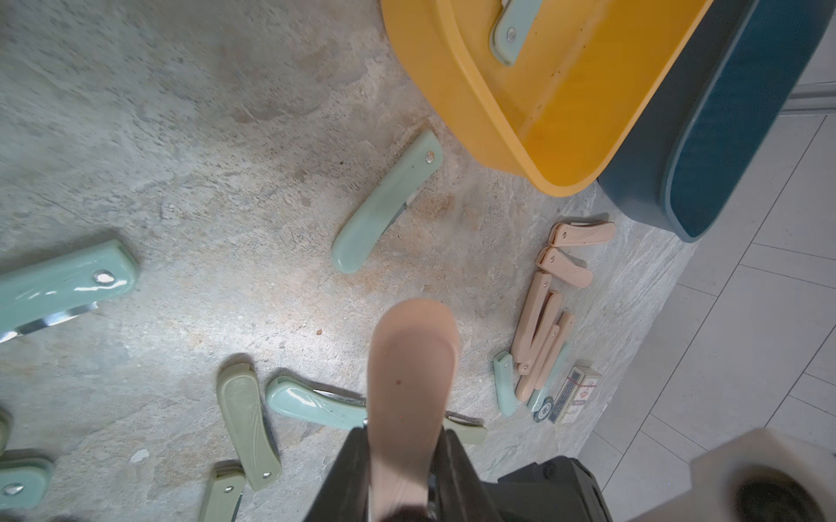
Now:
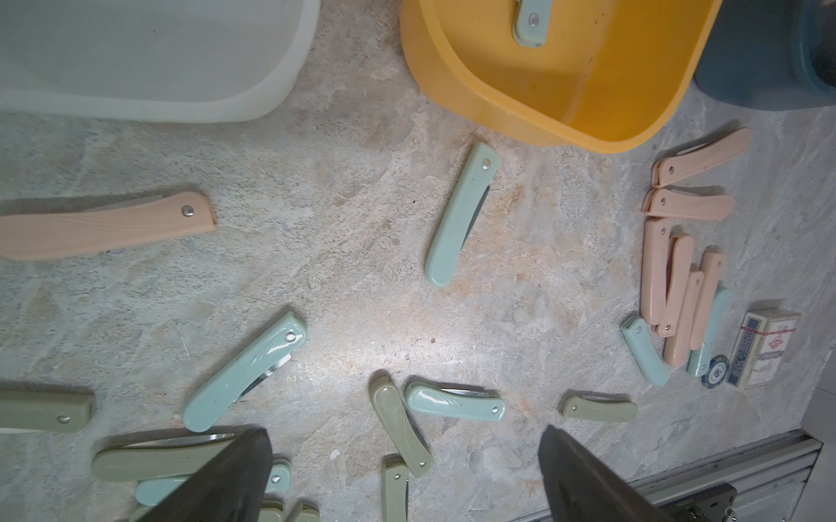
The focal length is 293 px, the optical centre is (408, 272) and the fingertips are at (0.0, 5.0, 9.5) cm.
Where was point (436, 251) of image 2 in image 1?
[350, 230]
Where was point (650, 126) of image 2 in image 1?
[576, 183]
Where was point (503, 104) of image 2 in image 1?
[478, 89]
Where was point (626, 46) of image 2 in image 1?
[569, 108]
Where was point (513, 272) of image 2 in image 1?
[422, 280]
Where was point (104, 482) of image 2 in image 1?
out of view
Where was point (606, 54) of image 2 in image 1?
[552, 109]
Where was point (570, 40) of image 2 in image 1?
[528, 78]
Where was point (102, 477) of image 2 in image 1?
out of view
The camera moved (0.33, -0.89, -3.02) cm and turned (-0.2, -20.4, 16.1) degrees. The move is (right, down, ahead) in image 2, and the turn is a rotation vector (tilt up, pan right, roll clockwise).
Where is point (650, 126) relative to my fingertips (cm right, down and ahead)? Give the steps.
In image 1: (576, 183)
Lens distortion: small
Without the rotation = (576, 183) rotated by (0.2, 20.4, -16.1) degrees = (710, 78)
Shift in x = 710 - 650 = 60 px
Pixels from centre = 710 - 408 = 302 px
Depth = (focal length * move right - pixels from centre * move ahead) / shift = (293 * 0.33 - 302 * (-3.02)) / 60 = (96.69 - (-912.04)) / 60 = 1008.73 / 60 = 16.8 cm
Right of the camera ≈ 14.0 cm
Down from the camera ≈ -7.9 cm
From the fingertips = (right, down, depth) - fingertips = (14.0, -7.9, 16.8) - (0.0, 5.0, 9.5) = (14.0, -12.9, 7.3) cm
Would closing now pinch that exact spot? no
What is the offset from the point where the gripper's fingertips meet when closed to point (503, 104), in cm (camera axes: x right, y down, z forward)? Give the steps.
In image 1: (478, 89)
Lens distortion: small
Without the rotation = (478, 89) rotated by (0.2, 20.4, -16.1) degrees = (537, 34)
Shift in y = 34 - 104 = -70 px
Pixels from centre = 34 - 272 = -238 px
Depth = (focal length * move down - pixels from centre * move ahead) / shift = (293 * (-0.89) - (-238) * (-3.02)) / (-70) = (-260.77 - 718.76) / (-70) = -979.53 / (-70) = 14.0 cm
Right of the camera ≈ 4.6 cm
Down from the camera ≈ -7.6 cm
From the fingertips = (right, down, depth) - fingertips = (4.6, -7.6, 14.0) - (0.0, 5.0, 9.5) = (4.6, -12.6, 4.5) cm
Would closing now pinch that exact spot? no
